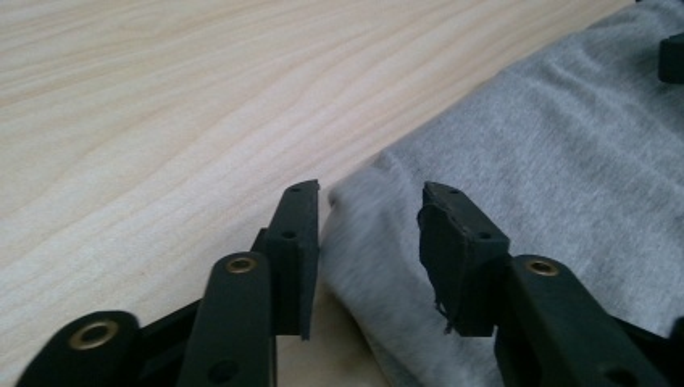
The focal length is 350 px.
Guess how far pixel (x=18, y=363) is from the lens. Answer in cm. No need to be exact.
10 cm
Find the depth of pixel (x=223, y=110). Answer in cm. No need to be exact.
15 cm
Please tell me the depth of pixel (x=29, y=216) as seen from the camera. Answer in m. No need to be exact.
0.12 m
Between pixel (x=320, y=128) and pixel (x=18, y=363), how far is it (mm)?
127 mm
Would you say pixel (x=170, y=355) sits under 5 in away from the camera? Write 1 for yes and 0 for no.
1
